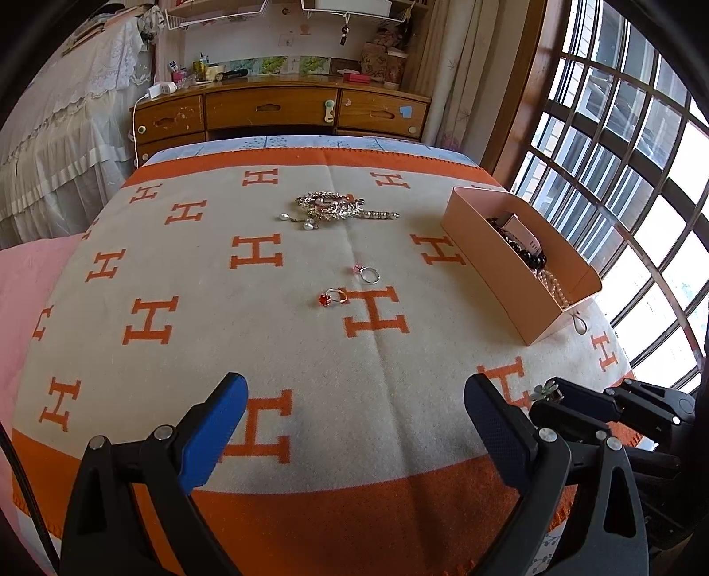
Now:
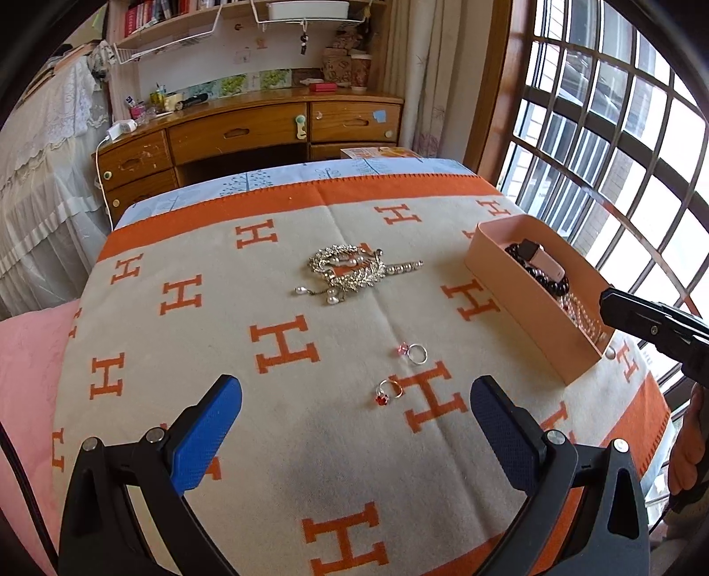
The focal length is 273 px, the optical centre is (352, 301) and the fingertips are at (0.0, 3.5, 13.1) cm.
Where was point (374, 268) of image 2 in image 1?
[350, 208]
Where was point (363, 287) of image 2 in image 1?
[336, 220]
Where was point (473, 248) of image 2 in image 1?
[449, 209]
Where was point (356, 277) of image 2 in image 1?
[331, 210]
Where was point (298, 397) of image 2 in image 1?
[254, 288]
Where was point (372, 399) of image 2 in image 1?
[317, 300]
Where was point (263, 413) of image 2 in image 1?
[222, 294]
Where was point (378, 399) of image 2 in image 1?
[321, 299]
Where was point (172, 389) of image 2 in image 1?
[156, 274]
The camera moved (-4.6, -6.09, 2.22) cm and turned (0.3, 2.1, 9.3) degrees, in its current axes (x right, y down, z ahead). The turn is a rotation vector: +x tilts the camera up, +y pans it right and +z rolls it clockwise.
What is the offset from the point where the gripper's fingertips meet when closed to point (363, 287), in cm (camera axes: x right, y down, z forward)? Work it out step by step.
In image 1: (336, 220)
Lens distortion: small
With the camera's turn undone = (336, 220) rotated by (-0.3, -2.1, -9.3) degrees = (313, 226)
Parallax in y = 226 - 287 = -61 px
Pixels from centre = 226 - 301 = -75 px
Depth = (focal length * move down - pixels from centre * move ahead) / parallax = (273 * (-6.09) - (-75) * 2.22) / (-61) = (-1662.57 - (-166.5)) / (-61) = -1496.07 / (-61) = 24.5 cm
Right of the camera = (x - centre x) * depth / focal length = (363 - 352) * 24.5 / 273 = 1.0 cm
Down from the camera = (y - centre y) * depth / focal length = (287 - 301) * 24.5 / 273 = -1.3 cm
Offset = (right, down, depth) - fingertips = (1.0, -1.3, 24.5) - (0.0, 3.5, 13.1) = (1.0, -4.8, 11.4) cm
Between the fingers? no
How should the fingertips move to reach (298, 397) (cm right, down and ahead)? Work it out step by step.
In image 1: (254, 288)
Lens distortion: small
With the camera's turn undone = (254, 288) rotated by (-0.3, -2.1, -9.3) degrees = (242, 306)
Parallax in y = 306 - 397 = -91 px
Pixels from centre = 306 - 301 = 5 px
Depth = (focal length * move down - pixels from centre * move ahead) / parallax = (273 * (-6.09) - 5 * 2.22) / (-91) = (-1662.57 - 11.1) / (-91) = -1673.67 / (-91) = 18.4 cm
Right of the camera ~ -3.9 cm
Down from the camera ~ 6.9 cm
Offset = (right, down, depth) - fingertips = (-3.9, 6.9, 18.4) - (0.0, 3.5, 13.1) = (-3.9, 3.4, 5.3) cm
Between the fingers? no
